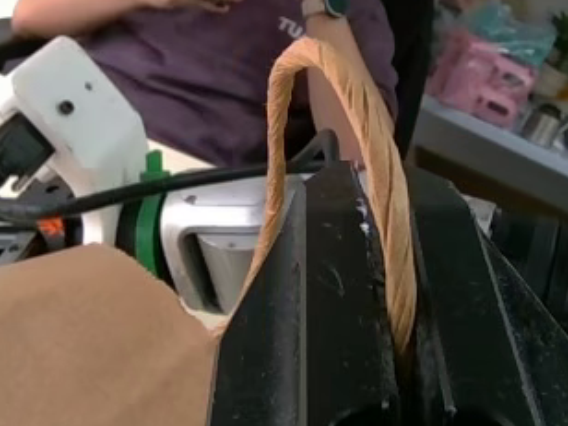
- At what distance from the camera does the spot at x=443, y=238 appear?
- 7 cm.
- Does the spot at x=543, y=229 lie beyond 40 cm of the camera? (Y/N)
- N.
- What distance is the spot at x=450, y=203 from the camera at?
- 8 cm.
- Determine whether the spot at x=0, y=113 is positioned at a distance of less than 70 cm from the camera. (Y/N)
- Y.
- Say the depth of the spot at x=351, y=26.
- 102 cm.
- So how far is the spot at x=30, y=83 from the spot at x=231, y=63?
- 71 cm.
